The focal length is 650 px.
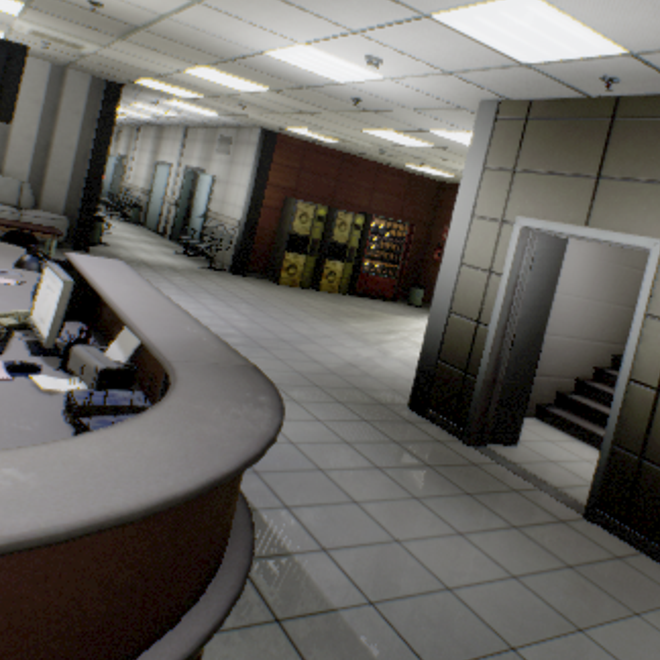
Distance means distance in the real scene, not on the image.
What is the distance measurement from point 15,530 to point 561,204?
5.09 metres

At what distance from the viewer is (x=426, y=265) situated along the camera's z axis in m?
17.0

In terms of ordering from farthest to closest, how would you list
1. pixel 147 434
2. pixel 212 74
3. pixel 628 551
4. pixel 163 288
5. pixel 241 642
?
1. pixel 163 288
2. pixel 212 74
3. pixel 628 551
4. pixel 241 642
5. pixel 147 434

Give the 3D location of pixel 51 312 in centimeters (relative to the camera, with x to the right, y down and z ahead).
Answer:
(-135, -11, 347)

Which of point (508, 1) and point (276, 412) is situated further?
point (508, 1)

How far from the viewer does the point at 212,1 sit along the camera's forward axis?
17.5 ft

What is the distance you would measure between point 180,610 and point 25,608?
0.48 m

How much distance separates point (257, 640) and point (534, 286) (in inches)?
162

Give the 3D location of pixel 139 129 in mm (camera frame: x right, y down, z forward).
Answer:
(-6781, -7426, 24369)

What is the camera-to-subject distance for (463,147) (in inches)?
387

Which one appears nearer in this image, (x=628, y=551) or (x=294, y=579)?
(x=294, y=579)

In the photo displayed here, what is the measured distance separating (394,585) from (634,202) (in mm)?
3284

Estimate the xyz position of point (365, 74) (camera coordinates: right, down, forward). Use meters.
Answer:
(0.39, -2.66, 6.54)

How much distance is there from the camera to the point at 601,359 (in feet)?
26.1

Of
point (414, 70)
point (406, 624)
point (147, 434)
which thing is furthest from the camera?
point (414, 70)

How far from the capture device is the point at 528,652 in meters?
3.14

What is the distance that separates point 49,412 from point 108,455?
1.49 metres

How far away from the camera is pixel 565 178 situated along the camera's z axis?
17.5ft

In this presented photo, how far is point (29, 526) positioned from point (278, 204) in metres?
14.1

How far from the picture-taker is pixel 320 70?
690cm

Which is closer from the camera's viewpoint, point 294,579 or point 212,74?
point 294,579

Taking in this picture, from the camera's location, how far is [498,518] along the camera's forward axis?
181 inches

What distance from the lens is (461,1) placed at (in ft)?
12.6
